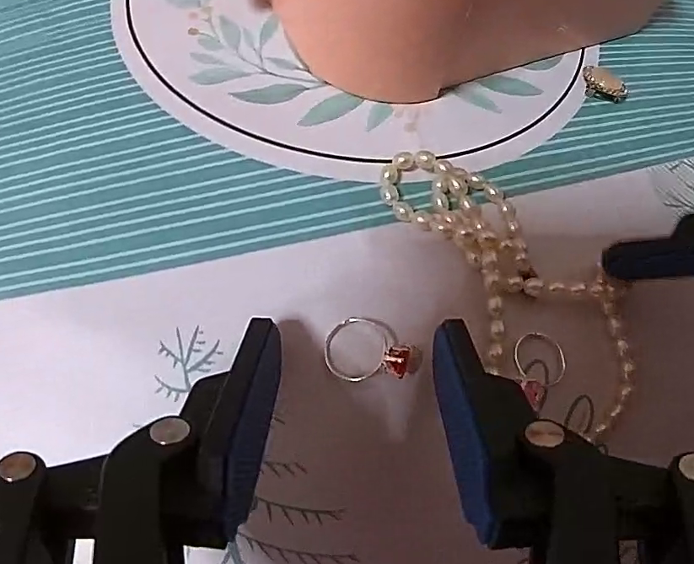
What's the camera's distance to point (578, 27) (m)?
0.159 metres

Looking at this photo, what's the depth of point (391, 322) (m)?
0.137 metres

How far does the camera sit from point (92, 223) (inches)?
5.4 inches

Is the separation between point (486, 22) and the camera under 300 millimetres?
yes

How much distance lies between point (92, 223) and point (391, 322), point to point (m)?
0.089 metres

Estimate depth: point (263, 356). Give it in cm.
11.2 centimetres

